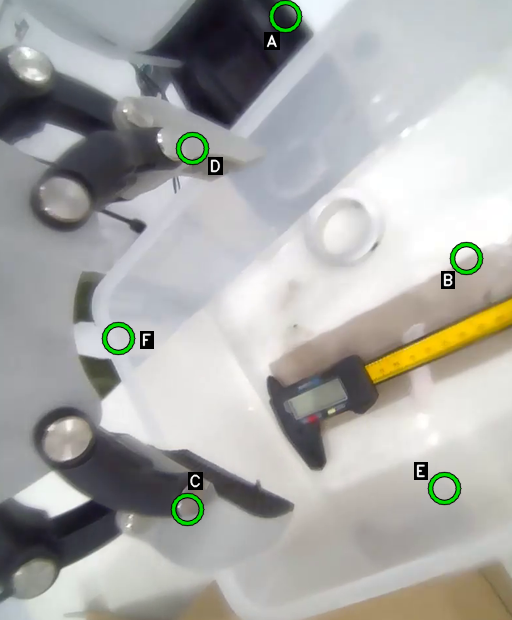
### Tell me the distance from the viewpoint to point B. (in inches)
7.0 inches

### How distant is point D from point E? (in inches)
8.7 inches

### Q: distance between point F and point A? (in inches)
31.5 inches

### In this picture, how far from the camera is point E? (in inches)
7.0 inches

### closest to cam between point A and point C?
Point C

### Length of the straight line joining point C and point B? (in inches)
7.6 inches

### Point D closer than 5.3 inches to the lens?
Yes

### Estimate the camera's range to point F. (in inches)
7.5 inches

